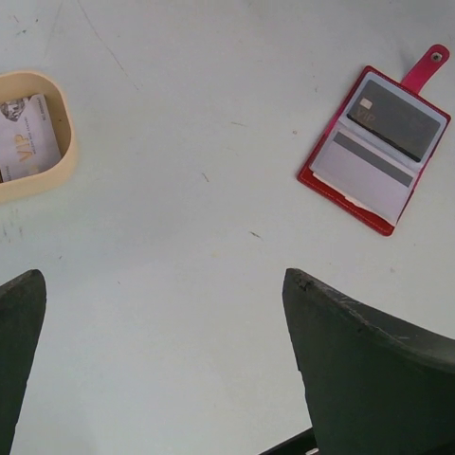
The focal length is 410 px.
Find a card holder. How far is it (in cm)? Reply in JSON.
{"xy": [362, 170], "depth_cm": 38.9}
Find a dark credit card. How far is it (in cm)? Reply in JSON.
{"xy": [382, 113], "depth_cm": 40.5}
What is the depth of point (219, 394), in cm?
34.1
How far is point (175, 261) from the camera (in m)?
0.365
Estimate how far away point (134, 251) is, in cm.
36.4
